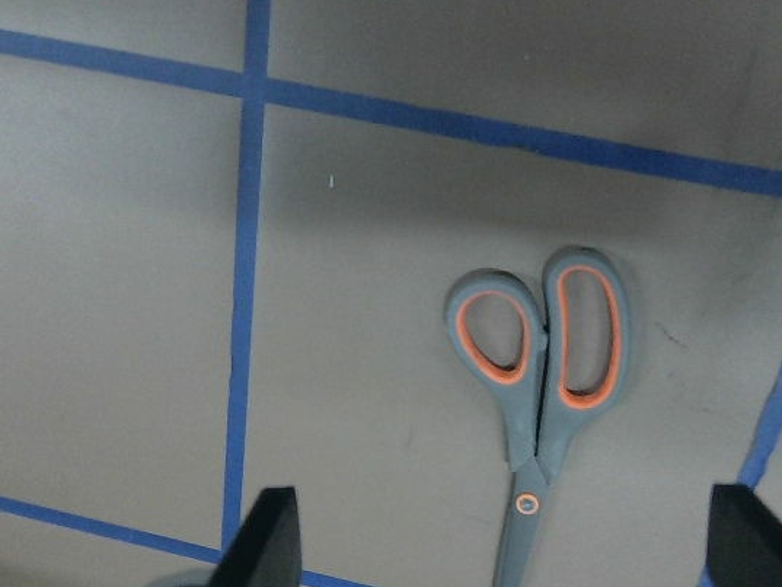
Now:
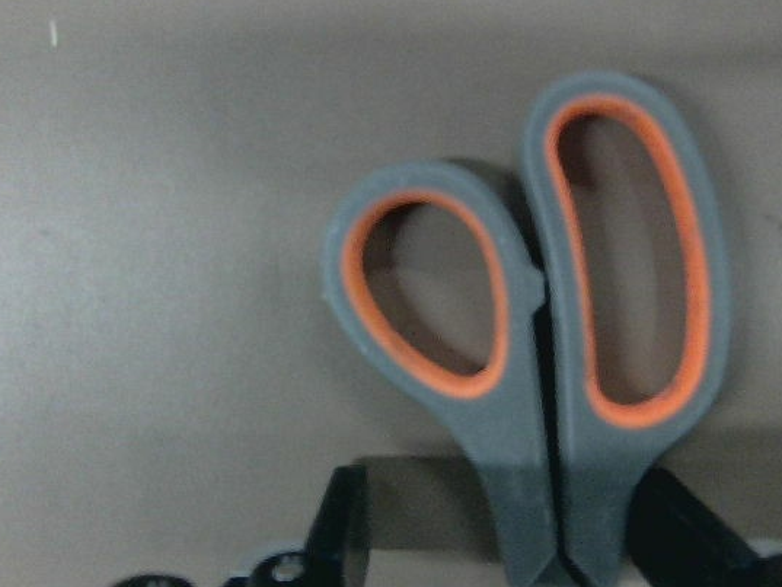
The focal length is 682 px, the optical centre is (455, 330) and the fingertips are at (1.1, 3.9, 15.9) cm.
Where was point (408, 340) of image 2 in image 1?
[482, 354]
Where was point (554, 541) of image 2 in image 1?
[533, 450]
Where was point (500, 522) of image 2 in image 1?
[510, 438]
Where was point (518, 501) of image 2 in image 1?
[520, 430]
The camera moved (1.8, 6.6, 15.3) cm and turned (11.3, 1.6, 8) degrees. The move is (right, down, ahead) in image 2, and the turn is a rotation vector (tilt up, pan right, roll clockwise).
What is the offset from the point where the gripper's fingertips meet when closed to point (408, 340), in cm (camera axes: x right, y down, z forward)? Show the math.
In image 1: (482, 354)
Lens distortion: small
With the camera's turn undone = (482, 354) rotated by (-11.3, -1.6, -8) degrees = (476, 488)
Disparity in y = 488 - 340 = 148 px
Pixels from centre = 488 - 330 = 158 px
Depth = (focal length * move down - pixels from centre * move ahead) / disparity = (682 * 6.6 - 158 * 15.3) / 148 = (4501.2 - 2417.4) / 148 = 2083.8 / 148 = 14.1 cm
Right of the camera = (x - centre x) * depth / focal length = (408 - 455) * 14.1 / 682 = -1.0 cm
Down from the camera = (y - centre y) * depth / focal length = (340 - 330) * 14.1 / 682 = 0.2 cm
From the fingertips = (right, down, depth) - fingertips = (-1.0, 0.2, 14.1) - (1.1, 3.9, 15.9) = (-2.1, -3.7, -1.8) cm
Would the fingertips close on that exact spot? no
